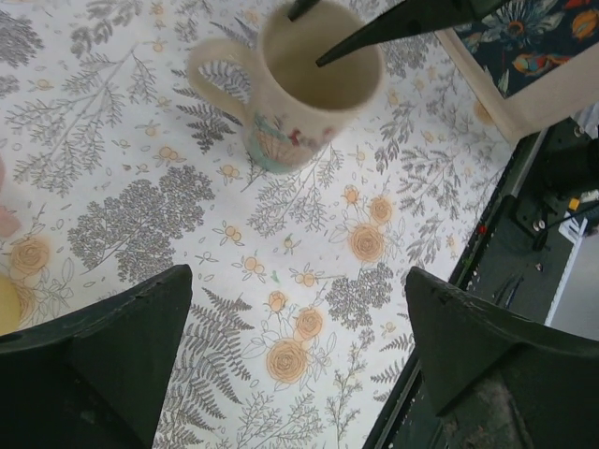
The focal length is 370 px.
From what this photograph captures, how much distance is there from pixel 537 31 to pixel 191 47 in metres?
0.372

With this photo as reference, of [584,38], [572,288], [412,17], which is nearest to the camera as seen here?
[412,17]

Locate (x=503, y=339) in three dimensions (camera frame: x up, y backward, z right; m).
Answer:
(-0.024, -0.077, 0.043)

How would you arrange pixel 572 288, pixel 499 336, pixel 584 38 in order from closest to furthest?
1. pixel 499 336
2. pixel 584 38
3. pixel 572 288

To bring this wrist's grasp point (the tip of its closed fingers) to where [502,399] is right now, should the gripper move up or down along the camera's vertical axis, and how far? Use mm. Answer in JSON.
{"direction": "down", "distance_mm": 18}

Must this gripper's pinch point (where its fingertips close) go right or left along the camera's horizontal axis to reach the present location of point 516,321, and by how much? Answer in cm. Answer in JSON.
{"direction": "right", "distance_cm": 5.6}

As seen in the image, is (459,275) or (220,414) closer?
(220,414)

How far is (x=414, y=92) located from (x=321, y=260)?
0.246 m

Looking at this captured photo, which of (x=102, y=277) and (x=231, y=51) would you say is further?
(x=102, y=277)

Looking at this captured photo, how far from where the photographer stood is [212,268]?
0.340 m

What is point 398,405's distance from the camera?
376 millimetres

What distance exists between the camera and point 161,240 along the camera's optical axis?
0.330 metres

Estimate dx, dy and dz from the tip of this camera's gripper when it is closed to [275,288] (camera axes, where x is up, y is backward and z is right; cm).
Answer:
(-4.0, -20.6, -2.3)

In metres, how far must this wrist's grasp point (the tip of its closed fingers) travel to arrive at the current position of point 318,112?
0.132

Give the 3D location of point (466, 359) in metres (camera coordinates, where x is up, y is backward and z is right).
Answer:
(-0.034, -0.094, 0.043)

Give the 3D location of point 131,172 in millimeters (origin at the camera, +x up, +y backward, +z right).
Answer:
(51, -331, -155)

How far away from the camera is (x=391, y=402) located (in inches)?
14.71

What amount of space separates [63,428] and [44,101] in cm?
34.0

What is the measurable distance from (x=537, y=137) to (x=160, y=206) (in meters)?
0.492

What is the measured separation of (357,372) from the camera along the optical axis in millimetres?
367

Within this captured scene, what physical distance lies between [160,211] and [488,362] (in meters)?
0.307

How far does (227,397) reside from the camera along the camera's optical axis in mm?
326

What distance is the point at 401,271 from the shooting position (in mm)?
402

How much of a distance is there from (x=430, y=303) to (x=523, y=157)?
46.2cm

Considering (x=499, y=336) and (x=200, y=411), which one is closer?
(x=499, y=336)

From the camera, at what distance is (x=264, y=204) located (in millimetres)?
366

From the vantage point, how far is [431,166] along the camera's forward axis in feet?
1.444
